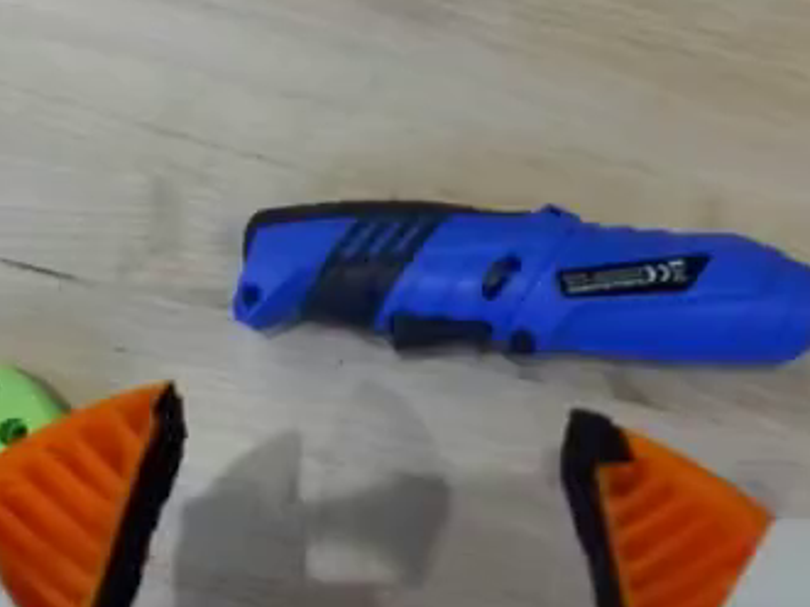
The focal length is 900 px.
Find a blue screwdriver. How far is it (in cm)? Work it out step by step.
Pixel: (527, 280)
Opposite edges: (554, 353), (561, 209)
Apparent size = sqrt((561 - 554)^2 + (353 - 209)^2) = 144 px
True size: about 4.9 cm
Depth = focal length * true size / apparent size = 900 * 4.9 / 144 = 30.6 cm
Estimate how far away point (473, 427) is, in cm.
32.6
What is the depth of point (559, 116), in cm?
35.1
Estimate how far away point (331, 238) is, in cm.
30.1
